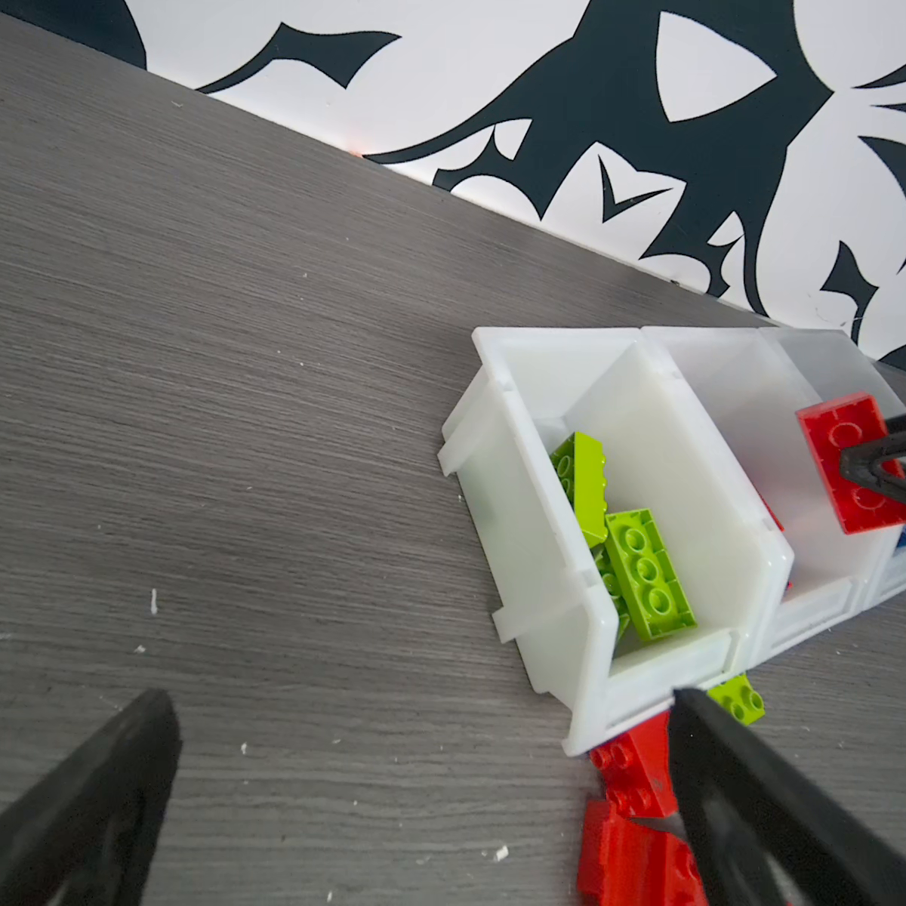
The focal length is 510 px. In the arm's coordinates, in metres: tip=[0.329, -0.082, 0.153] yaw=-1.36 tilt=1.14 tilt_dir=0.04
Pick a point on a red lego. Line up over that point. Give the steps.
Red lego: pixel (632, 759)
Where the gripper would land: (288, 789)
Error right in the image: about 0.144 m
Error up in the image: about 0.009 m
Image right, in the arm's axes = (cos(yaw), sin(yaw)) = (cos(-1.36), sin(-1.36)) = (0.209, -0.978)
Image up, in the arm's axes = (-sin(yaw), cos(yaw)) = (0.978, 0.209)
Move = error right * image right + error up * image up = 0.144 * (0.209, -0.978) + 0.009 * (0.978, 0.209) = (0.039, -0.139) m
New position = tip + move = (0.329, -0.082) + (0.039, -0.139) = (0.368, -0.221) m
Length of the move = sqrt(0.039^2 + (-0.139)^2) = 0.144 m
Lined up already (within 0.02 m)? 0.144 >= 0.02, so no
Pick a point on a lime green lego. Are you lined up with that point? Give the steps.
Lime green lego: pixel (651, 590)
Where the gripper would land: (288, 789)
Error right in the image: about 0.179 m
Error up in the image: about 0.084 m
Image right, in the arm's axes = (cos(yaw), sin(yaw)) = (cos(-1.36), sin(-1.36)) = (0.209, -0.978)
Image up, in the arm's axes = (-sin(yaw), cos(yaw)) = (0.978, 0.209)
Move = error right * image right + error up * image up = 0.179 * (0.209, -0.978) + 0.084 * (0.978, 0.209) = (0.120, -0.158) m
New position = tip + move = (0.329, -0.082) + (0.120, -0.158) = (0.449, -0.240) m
Length of the move = sqrt(0.120^2 + (-0.158)^2) = 0.198 m
Lined up (within 0.02 m)? 0.198 >= 0.02, so no
